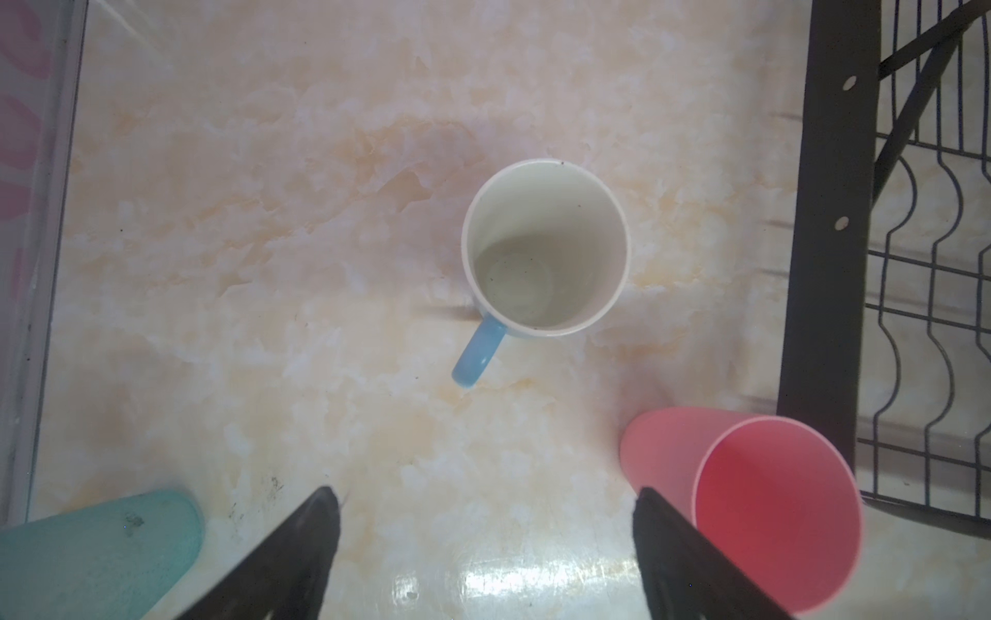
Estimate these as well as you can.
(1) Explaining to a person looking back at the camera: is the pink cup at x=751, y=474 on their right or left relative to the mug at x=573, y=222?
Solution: Left.
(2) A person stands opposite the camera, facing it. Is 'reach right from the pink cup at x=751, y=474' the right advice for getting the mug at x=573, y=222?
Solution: Yes.
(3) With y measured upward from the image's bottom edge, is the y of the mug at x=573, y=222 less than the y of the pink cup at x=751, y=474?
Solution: No.
